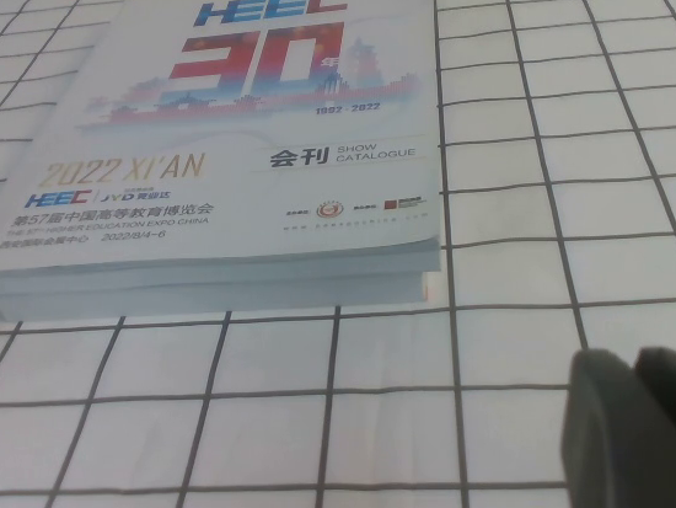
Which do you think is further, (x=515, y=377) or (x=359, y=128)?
(x=359, y=128)

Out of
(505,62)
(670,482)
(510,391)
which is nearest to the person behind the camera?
(670,482)

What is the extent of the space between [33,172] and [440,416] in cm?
28.1

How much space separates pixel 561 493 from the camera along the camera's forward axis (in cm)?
24.0

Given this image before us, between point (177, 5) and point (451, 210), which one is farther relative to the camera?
point (177, 5)

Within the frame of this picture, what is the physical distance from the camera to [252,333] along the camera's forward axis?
34.2 centimetres

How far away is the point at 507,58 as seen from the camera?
1.518ft

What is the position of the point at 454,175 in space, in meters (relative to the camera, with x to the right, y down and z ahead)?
(0.061, -0.041, 0.389)

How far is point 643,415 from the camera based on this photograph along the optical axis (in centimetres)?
8.9

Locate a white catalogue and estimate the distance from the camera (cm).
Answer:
(227, 142), 41.1 cm

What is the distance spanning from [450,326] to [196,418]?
11.3 cm

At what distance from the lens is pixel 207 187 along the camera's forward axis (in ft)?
1.254

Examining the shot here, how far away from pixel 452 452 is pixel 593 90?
24.2 cm

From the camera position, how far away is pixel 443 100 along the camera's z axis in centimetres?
44.5

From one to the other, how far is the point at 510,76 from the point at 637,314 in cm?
20.4

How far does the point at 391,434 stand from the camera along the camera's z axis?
279 mm

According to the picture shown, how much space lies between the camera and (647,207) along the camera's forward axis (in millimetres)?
334

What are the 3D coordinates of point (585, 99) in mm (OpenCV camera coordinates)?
(136, -85, 410)
